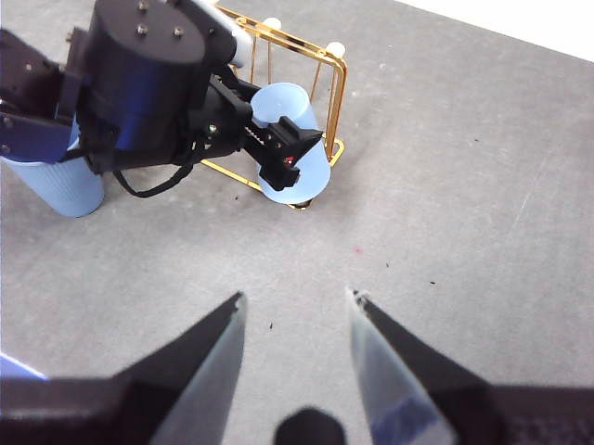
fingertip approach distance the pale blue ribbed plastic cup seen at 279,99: 0.29 m
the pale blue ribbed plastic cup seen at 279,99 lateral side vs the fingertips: left
